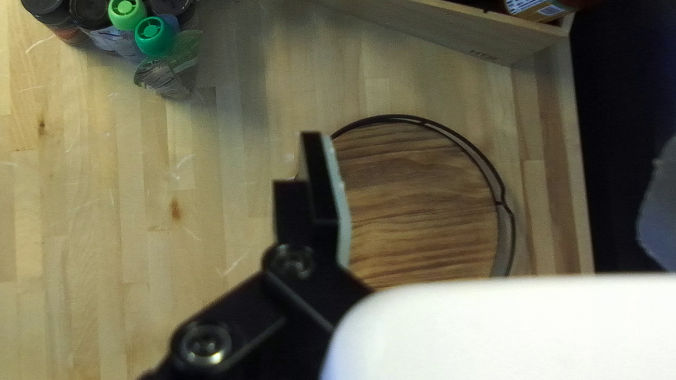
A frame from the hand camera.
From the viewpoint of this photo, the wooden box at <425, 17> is 60.7 centimeters away.
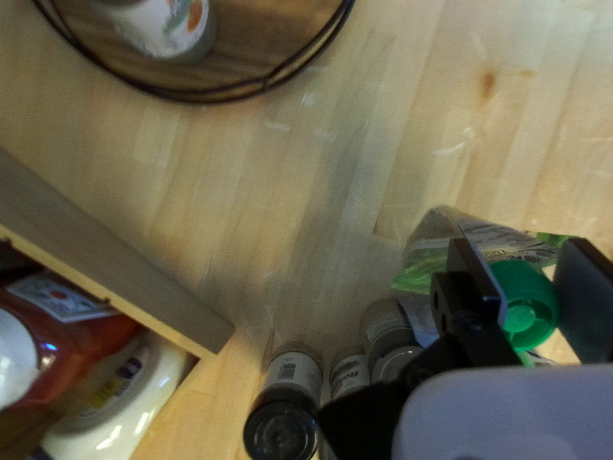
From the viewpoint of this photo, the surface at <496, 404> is 7.2 centimeters away.
